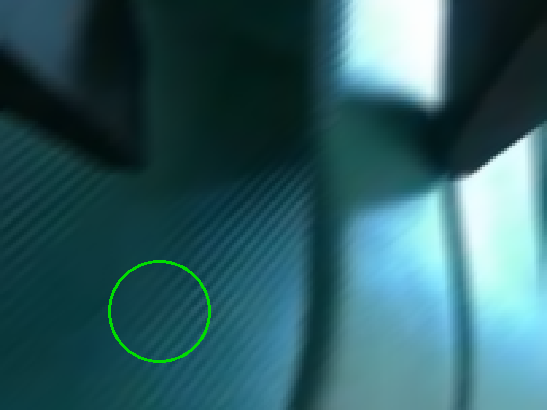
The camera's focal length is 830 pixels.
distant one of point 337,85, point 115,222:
point 115,222
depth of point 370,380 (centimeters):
8
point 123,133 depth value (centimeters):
10
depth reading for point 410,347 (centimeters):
9
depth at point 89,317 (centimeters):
12
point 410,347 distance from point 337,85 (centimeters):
3
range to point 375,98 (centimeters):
10
